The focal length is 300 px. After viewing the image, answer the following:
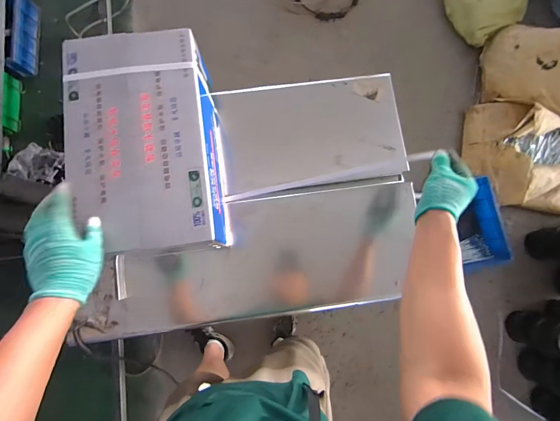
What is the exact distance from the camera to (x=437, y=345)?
14.78 inches

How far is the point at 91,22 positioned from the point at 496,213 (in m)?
2.06

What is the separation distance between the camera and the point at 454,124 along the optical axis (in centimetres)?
143.8

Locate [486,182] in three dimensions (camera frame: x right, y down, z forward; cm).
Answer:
(89.4, -12.3, 127.7)

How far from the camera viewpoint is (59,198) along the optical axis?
43.2 centimetres

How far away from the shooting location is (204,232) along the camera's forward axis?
489 millimetres

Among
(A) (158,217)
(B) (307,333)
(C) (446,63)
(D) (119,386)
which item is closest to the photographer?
(A) (158,217)

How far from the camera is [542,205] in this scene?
4.390 ft

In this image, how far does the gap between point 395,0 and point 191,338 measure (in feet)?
6.32

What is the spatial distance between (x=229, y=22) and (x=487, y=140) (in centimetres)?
142.2

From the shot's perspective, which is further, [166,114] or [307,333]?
[307,333]

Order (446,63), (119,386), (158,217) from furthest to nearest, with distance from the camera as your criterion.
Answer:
(446,63) > (119,386) > (158,217)

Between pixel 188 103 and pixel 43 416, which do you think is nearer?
pixel 188 103

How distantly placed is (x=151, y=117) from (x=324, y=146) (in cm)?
36.9

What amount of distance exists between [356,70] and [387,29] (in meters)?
0.29

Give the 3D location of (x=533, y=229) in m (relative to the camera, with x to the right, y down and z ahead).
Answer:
(1.188, 0.090, 1.374)

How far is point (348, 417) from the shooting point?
121.8 centimetres

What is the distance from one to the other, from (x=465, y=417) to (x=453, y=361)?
0.08 metres

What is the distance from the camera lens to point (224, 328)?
49.83 inches

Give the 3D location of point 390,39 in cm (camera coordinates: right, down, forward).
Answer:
(55.0, -84.9, 147.5)

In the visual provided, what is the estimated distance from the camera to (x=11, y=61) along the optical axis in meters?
1.30

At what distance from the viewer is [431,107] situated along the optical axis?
144.3 cm

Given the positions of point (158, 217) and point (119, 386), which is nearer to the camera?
point (158, 217)
